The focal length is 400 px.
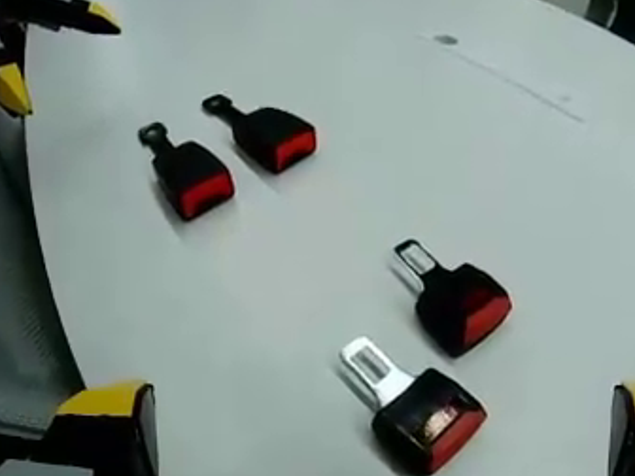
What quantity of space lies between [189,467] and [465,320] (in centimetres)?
19.1

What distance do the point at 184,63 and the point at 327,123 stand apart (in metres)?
0.28

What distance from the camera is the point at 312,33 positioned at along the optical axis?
0.61 meters

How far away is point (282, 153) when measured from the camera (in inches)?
13.99

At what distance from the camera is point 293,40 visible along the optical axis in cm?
59.3

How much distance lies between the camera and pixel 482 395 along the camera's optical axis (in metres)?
0.23

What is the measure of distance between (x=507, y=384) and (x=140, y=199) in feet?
1.10

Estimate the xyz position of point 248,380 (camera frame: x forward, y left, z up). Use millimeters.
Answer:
(237, 44, -88)

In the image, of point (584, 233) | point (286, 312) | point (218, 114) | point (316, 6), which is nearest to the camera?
point (286, 312)

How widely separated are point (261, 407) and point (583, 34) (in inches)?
43.44

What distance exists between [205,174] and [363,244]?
0.461 ft

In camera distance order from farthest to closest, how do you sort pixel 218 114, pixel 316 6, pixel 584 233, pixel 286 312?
1. pixel 316 6
2. pixel 218 114
3. pixel 584 233
4. pixel 286 312

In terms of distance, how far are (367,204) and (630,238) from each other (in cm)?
27.4

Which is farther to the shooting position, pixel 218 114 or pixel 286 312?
pixel 218 114

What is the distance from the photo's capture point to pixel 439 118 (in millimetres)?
448

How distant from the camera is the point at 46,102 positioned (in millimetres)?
484

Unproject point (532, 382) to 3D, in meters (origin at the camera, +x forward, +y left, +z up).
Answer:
(0.229, -0.141, -0.099)

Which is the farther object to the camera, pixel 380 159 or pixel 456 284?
pixel 380 159

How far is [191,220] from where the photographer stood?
1.079 feet

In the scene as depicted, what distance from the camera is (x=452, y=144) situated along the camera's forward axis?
1.341 feet

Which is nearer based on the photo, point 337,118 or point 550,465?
point 550,465

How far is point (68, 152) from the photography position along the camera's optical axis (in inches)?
15.72

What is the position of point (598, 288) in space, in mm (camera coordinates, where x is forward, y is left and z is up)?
(278, -235, -45)
